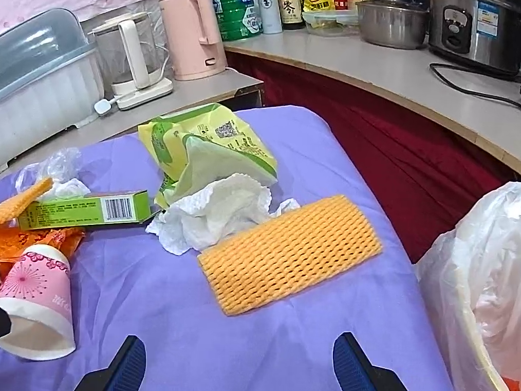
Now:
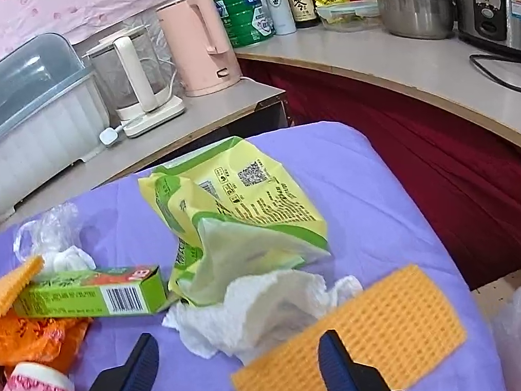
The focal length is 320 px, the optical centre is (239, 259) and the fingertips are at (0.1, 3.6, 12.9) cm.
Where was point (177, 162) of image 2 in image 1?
[169, 116]
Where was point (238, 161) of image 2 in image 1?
[216, 121]
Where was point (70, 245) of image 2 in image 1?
[71, 178]
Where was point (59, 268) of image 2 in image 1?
[60, 194]
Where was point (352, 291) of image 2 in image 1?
[292, 208]
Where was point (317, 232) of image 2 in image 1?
[269, 163]
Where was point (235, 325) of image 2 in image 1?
[204, 214]
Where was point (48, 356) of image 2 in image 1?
[52, 244]
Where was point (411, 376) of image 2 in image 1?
[336, 268]
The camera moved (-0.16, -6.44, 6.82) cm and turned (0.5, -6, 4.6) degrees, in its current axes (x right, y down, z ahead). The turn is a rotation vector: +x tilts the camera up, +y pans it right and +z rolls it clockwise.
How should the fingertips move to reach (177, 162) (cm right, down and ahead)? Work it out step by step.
In image 1: (169, 116)
Lens distortion: too large to triangulate
Depth by eye ≈ 24.2 cm
Right of the camera ≈ -5.0 cm
Down from the camera ≈ -7.7 cm
Offset = (right, down, depth) - fingertips = (-5.0, -7.7, 24.2) - (0.1, 3.6, 12.9) = (-5.1, -11.3, 11.3) cm
Would the fingertips close on that exact spot? no
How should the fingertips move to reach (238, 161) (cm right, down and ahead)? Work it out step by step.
In image 1: (216, 121)
Lens distortion: too large to triangulate
Depth by eye ≈ 25.7 cm
Right of the camera ≈ -0.1 cm
Down from the camera ≈ -8.2 cm
Offset = (right, down, depth) - fingertips = (-0.1, -8.2, 25.7) - (0.1, 3.6, 12.9) = (-0.2, -11.8, 12.8) cm
Would the fingertips close on that exact spot? no
